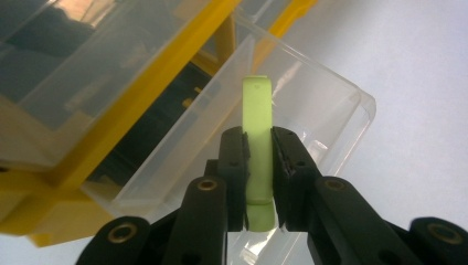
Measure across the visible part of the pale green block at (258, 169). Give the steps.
True size ≈ 5.7 cm
Opposite edges: (256, 76), (260, 231)
Size in pixels = √((260 - 256)² + (231 - 76)²) = 155 px
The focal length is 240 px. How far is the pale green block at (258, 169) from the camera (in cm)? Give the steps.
Distance from the camera = focal length · true size / size in pixels = 240 · 5.7 / 155 = 8.8 cm
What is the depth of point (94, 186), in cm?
11.3
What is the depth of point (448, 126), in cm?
22.0
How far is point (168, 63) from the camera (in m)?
0.11
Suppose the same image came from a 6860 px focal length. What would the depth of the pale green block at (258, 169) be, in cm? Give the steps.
Distance from the camera = focal length · true size / size in pixels = 6860 · 5.7 / 155 = 252.3 cm
